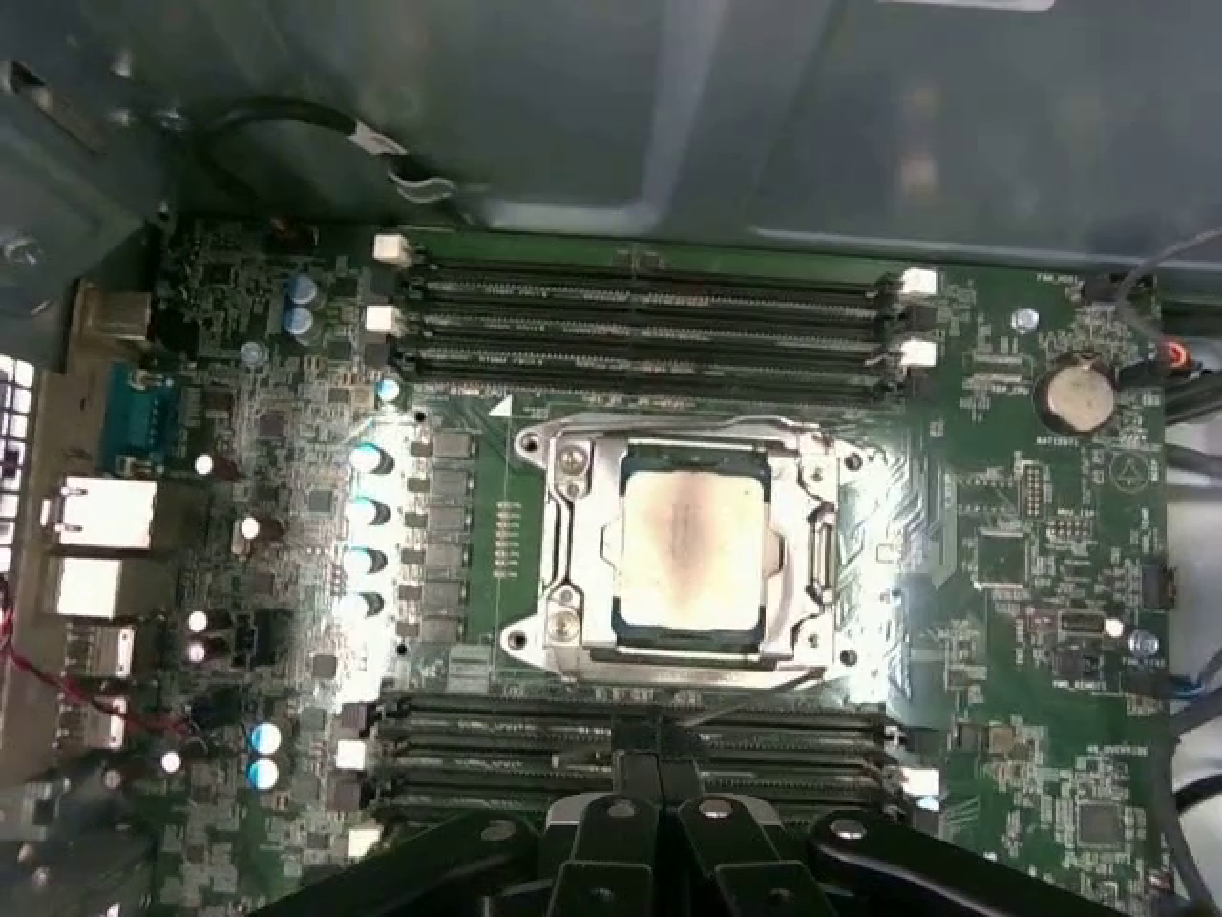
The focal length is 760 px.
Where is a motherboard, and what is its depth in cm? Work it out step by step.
Position in the image: (537, 488)
Endpoints: (180, 569), (1164, 565)
Size in pixels = sqrt((1164 - 180)**2 + (569 - 565)**2) = 984 px
Physical size ~ 28.8 cm
Depth = focal length * physical size / size in pixels = 760 * 28.8 / 984 = 22.2 cm
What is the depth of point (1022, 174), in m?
0.18
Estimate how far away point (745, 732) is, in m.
0.21
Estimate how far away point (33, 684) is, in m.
0.18
